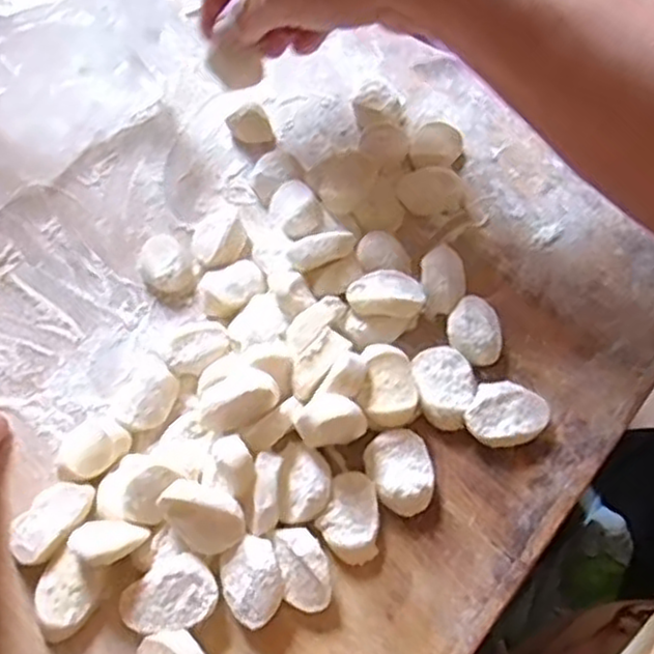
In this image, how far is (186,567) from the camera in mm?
289

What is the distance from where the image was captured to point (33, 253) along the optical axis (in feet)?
1.281

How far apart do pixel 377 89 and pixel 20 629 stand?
1.010 feet

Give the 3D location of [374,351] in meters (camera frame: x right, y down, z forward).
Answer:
(0.020, 0.011, 0.317)

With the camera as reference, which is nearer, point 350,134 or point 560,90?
point 560,90

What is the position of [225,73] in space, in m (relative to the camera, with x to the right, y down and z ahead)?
(-0.052, -0.131, 0.386)

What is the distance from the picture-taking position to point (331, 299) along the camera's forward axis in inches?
13.12

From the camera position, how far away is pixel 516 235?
36.5cm

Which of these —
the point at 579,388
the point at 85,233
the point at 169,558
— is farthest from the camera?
the point at 85,233

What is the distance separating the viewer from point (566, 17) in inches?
10.64

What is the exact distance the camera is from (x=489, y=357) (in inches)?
12.78

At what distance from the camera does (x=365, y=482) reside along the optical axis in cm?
30.4

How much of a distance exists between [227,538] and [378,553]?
0.060 m

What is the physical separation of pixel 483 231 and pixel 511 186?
0.032m

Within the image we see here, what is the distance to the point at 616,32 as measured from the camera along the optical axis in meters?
0.267

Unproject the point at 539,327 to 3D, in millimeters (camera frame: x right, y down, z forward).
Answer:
(98, 0, 341)

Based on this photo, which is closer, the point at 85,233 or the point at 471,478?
the point at 471,478

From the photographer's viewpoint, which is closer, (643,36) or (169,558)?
(643,36)

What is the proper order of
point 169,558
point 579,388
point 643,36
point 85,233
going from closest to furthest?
point 643,36
point 169,558
point 579,388
point 85,233

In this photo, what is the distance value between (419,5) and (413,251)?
0.115 metres

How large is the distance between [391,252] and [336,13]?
0.356 feet

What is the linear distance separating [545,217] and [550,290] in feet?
0.140

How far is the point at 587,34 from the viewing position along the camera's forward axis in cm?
26.9
